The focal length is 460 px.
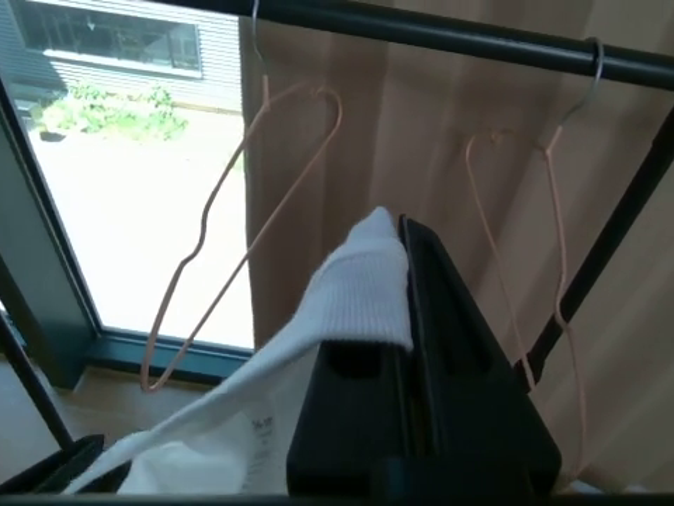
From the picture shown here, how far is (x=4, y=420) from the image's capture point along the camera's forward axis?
4.270ft

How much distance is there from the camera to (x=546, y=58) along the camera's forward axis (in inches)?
13.02

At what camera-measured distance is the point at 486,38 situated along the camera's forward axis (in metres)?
0.329

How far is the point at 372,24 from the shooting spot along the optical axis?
0.336m
